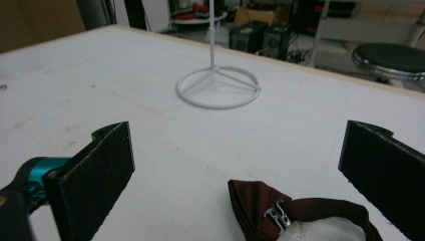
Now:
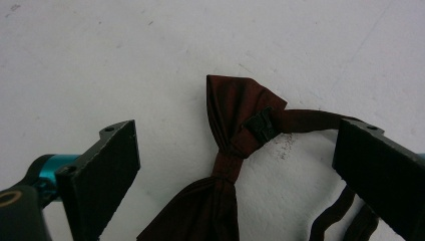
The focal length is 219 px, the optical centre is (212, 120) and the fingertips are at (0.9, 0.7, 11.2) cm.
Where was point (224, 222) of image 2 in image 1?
out of view
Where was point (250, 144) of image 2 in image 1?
[274, 229]
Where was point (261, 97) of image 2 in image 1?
[271, 195]
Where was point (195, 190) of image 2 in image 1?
out of view
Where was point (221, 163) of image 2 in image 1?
out of view
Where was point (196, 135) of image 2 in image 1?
[224, 232]
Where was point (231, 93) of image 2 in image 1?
[248, 193]
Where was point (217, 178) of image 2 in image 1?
out of view
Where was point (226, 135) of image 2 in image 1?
[252, 223]
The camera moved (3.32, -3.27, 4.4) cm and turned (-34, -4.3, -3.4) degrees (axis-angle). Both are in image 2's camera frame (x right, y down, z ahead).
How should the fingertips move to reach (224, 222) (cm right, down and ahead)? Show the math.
Same point in image 1: out of view, so can't triangulate
Depth ≈ 12.7 cm
Right of the camera = (x - centre x) * depth / focal length = (224 - 212) * 12.7 / 219 = 0.7 cm
Down from the camera = (y - centre y) * depth / focal length = (222 - 120) * 12.7 / 219 = 5.9 cm
Offset = (right, down, depth) - fingertips = (0.7, 5.9, 12.7) - (0.9, 0.7, 11.2) = (-0.2, 5.2, 1.5) cm
Between the fingers? no
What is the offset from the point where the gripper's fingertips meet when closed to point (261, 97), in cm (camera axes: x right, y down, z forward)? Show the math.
Same point in image 1: (271, 195)
Lens distortion: small
Corrected for the turn = (271, 195) rotated by (34, 4.3, 3.4) degrees = (287, 65)
Parallax in y = 65 - 97 = -32 px
Pixels from centre = 65 - 120 = -55 px
Depth = (focal length * move down - pixels from centre * move ahead) / parallax = (219 * (-3.27) - (-55) * 4.4) / (-32) = (-716.13 - (-242)) / (-32) = -474.13 / (-32) = 14.8 cm
Right of the camera = (x - centre x) * depth / focal length = (261 - 212) * 14.8 / 219 = 3.3 cm
Down from the camera = (y - centre y) * depth / focal length = (97 - 120) * 14.8 / 219 = -1.6 cm
Offset = (right, down, depth) - fingertips = (3.3, -1.6, 14.8) - (0.9, 0.7, 11.2) = (2.4, -2.3, 3.6) cm
Between the fingers? no
